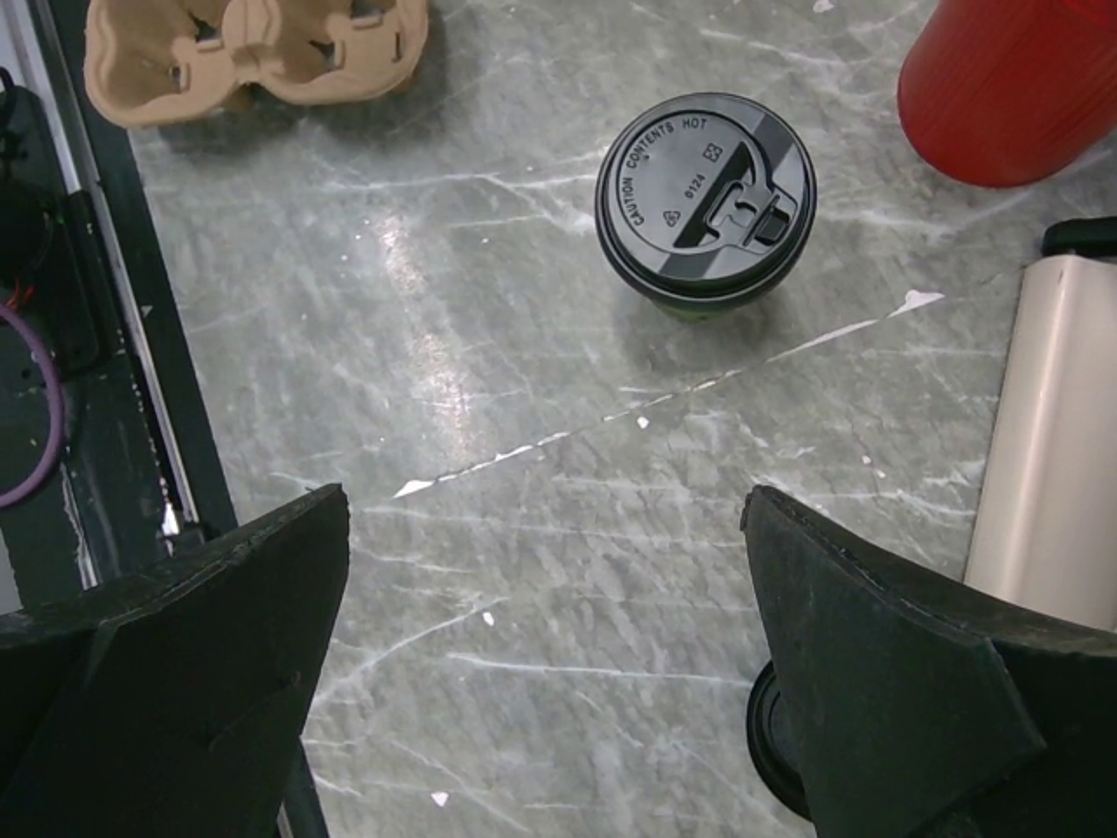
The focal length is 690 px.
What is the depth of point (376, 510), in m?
0.409
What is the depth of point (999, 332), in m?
0.362
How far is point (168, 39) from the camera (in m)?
0.442
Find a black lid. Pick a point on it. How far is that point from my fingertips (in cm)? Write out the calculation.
Where the fingertips would meet: at (546, 500), depth ≈ 14.9 cm
Black lid: at (707, 192), depth ≈ 27.5 cm
Ahead = object depth - fingertip depth = 27.5 - 14.9 = 12.6 cm
Right of the fingertips ≈ 6.0 cm
Down from the fingertips ≈ -10.8 cm
Total distance = √(ahead² + right² + down²) = √(12.6² + 6.0² + (-10.8)²) = 17.6 cm
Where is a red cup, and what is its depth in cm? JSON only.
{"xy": [1006, 79], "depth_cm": 29.2}
